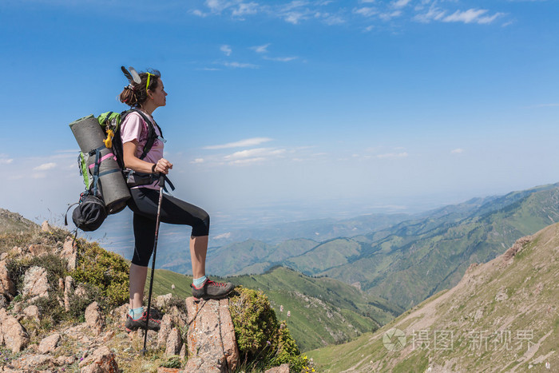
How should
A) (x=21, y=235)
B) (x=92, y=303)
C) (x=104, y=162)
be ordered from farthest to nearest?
(x=21, y=235), (x=92, y=303), (x=104, y=162)

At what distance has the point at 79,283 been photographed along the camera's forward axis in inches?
372

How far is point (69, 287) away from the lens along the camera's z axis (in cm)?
911

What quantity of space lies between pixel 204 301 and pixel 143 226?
7.40 feet

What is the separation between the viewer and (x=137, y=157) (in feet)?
20.1

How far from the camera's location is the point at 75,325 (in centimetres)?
827

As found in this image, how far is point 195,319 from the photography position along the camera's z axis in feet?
23.7

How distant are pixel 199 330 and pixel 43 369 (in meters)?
2.94

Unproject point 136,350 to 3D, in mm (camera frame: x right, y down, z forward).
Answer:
(-3184, 3656, 7156)

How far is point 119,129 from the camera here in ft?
20.9

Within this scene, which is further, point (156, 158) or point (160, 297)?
point (160, 297)

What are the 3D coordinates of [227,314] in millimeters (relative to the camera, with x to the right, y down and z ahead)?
(-1192, 2958, 7418)

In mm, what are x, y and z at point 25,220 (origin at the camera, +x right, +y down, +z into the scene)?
(-26162, 3543, 33062)

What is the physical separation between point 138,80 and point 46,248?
327 inches

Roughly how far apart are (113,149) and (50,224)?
29.0ft

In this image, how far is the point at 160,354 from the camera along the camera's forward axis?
23.1 feet

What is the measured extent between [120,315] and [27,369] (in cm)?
287

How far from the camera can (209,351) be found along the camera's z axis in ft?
22.0

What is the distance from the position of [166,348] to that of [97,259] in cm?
489

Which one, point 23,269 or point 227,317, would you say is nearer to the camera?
point 227,317

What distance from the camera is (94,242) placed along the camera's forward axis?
11.3 meters

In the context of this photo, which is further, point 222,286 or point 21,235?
point 21,235

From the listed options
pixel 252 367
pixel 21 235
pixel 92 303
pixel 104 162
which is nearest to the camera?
pixel 104 162
